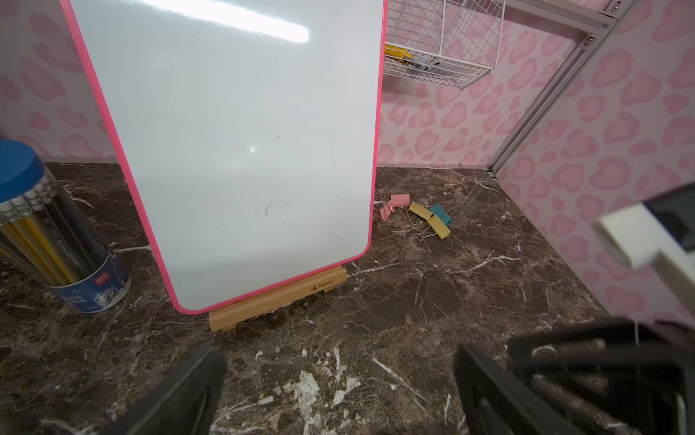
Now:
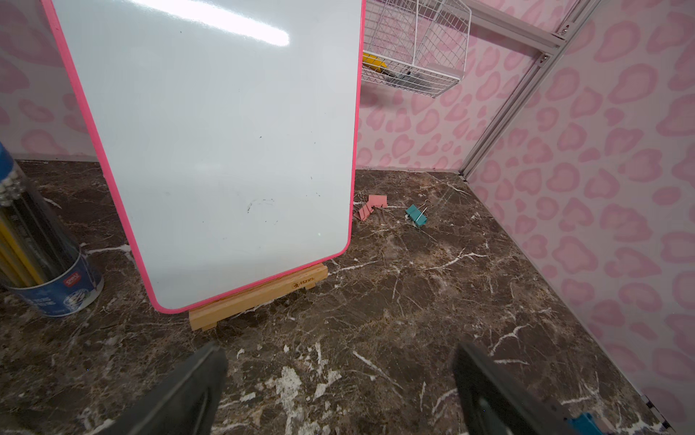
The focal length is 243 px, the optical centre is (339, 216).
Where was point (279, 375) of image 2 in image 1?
[297, 380]
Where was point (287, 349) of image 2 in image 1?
[305, 353]
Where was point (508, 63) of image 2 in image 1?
[546, 48]
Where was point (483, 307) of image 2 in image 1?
[515, 316]
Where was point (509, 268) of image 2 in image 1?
[544, 273]
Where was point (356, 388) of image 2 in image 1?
[376, 397]
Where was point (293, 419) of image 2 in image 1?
[311, 425]
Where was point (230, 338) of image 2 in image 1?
[249, 339]
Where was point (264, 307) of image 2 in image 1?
[283, 309]
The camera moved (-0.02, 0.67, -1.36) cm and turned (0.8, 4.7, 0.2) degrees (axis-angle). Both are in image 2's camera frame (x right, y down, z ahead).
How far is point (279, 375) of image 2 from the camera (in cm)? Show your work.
In image 1: (297, 380)
Lens distortion: small, but non-square pixels can throw off triangulation
Estimated depth: about 32.5 cm
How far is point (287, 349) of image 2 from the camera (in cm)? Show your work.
In image 1: (305, 353)
Lens distortion: small, but non-square pixels can throw off triangulation
Estimated depth: about 34.7 cm
